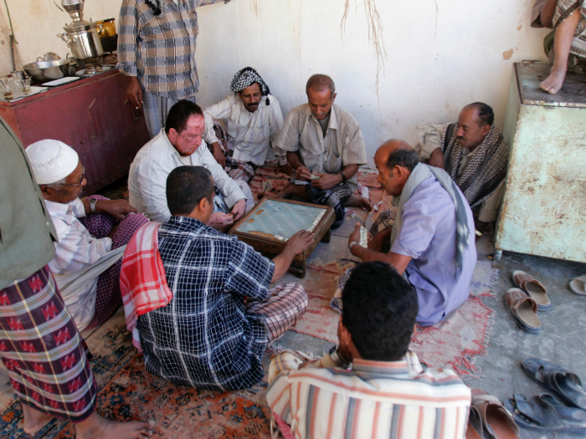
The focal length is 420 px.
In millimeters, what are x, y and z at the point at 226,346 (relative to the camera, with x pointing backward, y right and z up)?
(-1986, -315, -603)

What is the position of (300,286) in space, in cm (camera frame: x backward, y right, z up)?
(-259, 5, -41)

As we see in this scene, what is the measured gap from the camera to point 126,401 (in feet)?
6.97

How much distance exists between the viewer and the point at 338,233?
346cm

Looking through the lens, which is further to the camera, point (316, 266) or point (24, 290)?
point (316, 266)

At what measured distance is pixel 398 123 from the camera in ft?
13.8

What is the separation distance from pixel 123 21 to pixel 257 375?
3143 mm

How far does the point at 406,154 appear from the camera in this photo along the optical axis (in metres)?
2.29

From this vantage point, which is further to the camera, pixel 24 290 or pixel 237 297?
pixel 237 297

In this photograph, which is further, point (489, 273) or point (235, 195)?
point (235, 195)

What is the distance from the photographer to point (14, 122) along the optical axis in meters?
3.42

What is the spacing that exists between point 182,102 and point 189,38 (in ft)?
4.11

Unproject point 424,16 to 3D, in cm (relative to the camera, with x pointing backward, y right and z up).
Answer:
(-369, 115, 179)

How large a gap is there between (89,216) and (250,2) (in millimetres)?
2764

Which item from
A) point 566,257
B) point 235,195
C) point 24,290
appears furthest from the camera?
point 235,195

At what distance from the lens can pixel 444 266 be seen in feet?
7.68

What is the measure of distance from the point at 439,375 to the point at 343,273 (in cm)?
179

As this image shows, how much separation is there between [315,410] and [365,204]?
2724 mm

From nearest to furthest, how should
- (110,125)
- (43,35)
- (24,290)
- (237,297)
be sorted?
1. (24,290)
2. (237,297)
3. (110,125)
4. (43,35)

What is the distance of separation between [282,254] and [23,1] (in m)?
5.79

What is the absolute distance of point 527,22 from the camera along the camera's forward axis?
341cm

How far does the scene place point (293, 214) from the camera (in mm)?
3090

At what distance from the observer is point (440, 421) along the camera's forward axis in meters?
1.12
